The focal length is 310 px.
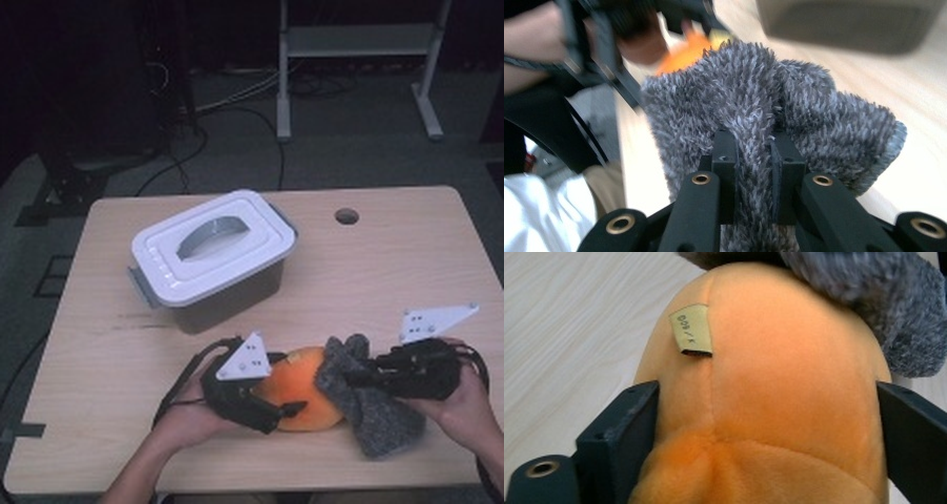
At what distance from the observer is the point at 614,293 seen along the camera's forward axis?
29.3 centimetres

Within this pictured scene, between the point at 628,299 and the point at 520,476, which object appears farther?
the point at 628,299

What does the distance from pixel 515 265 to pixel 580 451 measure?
0.36m

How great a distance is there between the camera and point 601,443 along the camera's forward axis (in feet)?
0.21

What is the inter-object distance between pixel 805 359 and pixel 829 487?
32 mm

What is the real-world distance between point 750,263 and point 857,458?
82 mm

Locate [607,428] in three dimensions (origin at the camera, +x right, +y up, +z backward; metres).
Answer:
(-0.026, -0.011, -0.069)

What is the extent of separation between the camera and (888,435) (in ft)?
0.28

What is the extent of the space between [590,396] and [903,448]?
199 mm

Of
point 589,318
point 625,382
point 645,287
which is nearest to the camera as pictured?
point 625,382

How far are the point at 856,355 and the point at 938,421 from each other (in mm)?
27

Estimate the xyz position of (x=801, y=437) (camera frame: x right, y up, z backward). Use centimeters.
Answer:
(1.9, -1.5, -7.4)

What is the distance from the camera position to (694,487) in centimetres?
7.0

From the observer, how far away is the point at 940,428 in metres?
0.07

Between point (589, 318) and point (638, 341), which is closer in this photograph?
point (638, 341)

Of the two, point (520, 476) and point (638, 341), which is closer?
point (520, 476)

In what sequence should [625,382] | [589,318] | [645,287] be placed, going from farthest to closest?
1. [645,287]
2. [589,318]
3. [625,382]

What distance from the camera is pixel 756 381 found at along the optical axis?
76 mm

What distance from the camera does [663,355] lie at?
0.309 feet

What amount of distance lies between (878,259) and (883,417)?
0.06 meters

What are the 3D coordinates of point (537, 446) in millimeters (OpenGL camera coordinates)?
(-118, -43, -195)

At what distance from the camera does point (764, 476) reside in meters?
0.07

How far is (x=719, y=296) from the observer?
8.9 centimetres
